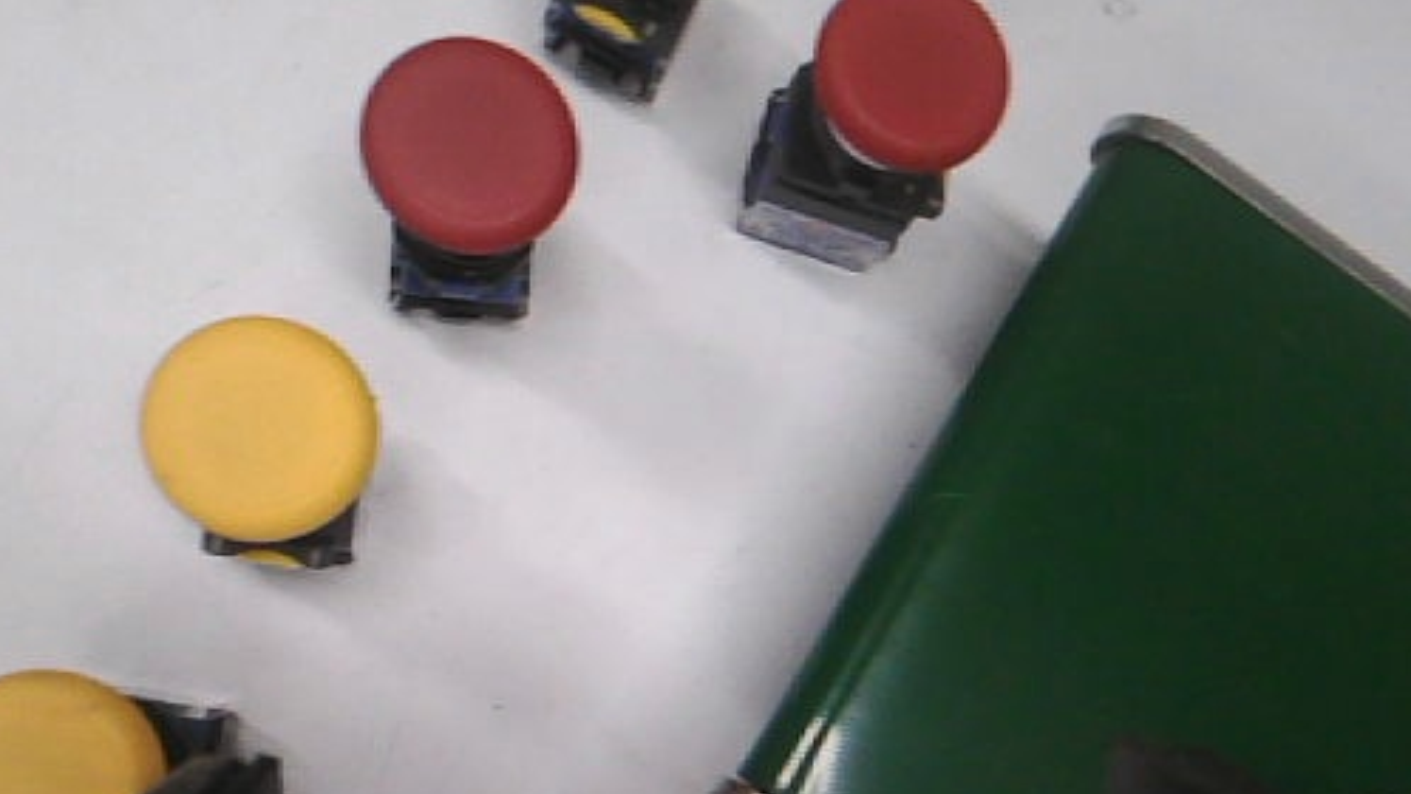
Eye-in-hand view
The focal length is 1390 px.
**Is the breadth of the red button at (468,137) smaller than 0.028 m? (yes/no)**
No

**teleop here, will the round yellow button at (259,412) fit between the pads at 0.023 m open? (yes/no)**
No

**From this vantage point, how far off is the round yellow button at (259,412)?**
0.232 m

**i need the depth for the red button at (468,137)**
0.244 m

